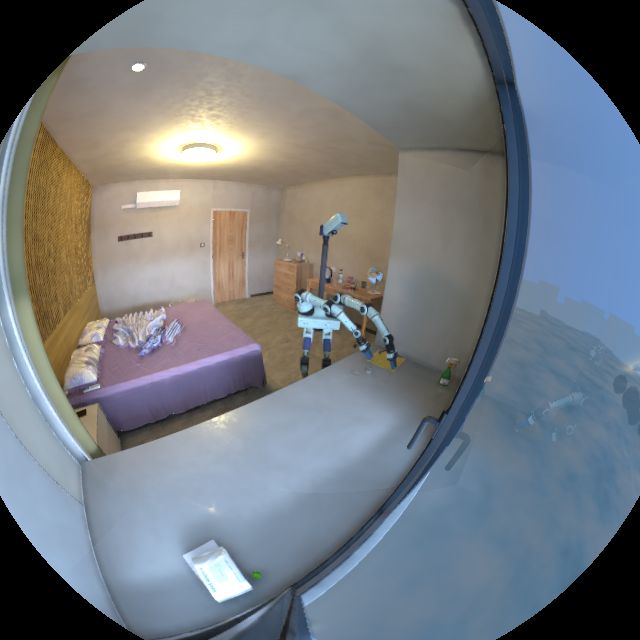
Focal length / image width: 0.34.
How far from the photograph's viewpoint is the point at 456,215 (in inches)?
47.86

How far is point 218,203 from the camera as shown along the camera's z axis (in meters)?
3.695

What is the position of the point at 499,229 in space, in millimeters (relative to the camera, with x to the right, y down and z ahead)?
(1181, -595, 1020)

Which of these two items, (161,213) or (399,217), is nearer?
(399,217)

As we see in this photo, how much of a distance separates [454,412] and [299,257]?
4.566 m

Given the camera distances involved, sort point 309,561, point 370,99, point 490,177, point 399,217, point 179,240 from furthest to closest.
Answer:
point 179,240
point 399,217
point 490,177
point 370,99
point 309,561

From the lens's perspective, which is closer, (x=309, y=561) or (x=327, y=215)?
(x=309, y=561)

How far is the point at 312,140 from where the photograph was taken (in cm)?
187.8

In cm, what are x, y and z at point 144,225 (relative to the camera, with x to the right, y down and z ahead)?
(-316.2, -170.3, 281.6)

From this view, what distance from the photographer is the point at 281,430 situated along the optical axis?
99.9cm

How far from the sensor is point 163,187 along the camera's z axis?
2.785m

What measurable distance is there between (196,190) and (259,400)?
4.154m

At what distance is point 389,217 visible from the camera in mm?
2957

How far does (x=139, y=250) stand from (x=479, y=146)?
4.807 meters

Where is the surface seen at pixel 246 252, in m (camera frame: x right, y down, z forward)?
(-1.640, -1.506, 4.569)

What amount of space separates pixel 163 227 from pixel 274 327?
286.4cm

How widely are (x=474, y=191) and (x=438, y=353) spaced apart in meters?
1.249

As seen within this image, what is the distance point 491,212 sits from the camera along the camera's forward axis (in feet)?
3.365

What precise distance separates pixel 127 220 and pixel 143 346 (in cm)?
280.2

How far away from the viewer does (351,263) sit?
367.1 centimetres

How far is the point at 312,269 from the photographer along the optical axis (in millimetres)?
4342

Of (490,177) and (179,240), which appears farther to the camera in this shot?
(179,240)

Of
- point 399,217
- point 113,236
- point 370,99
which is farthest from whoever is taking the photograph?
point 113,236
